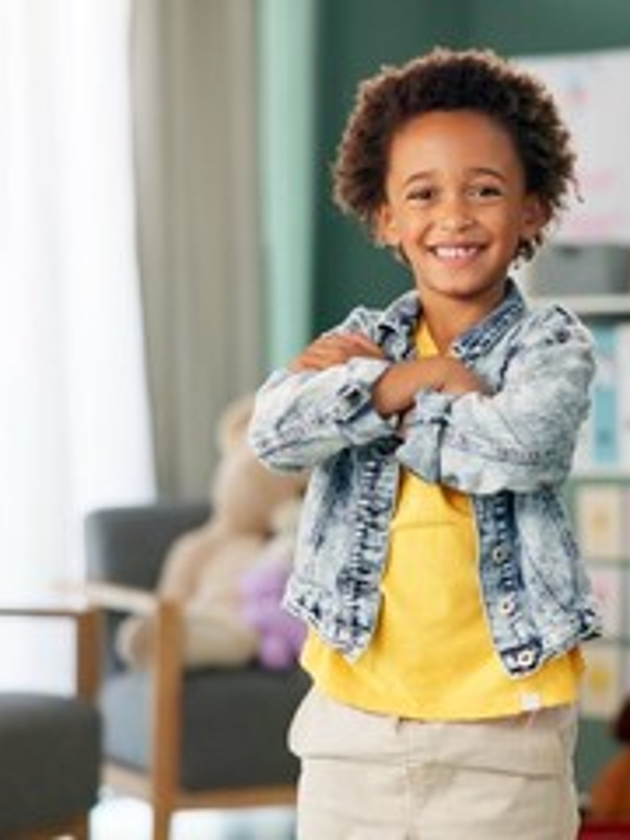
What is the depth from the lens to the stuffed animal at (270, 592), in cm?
447.7
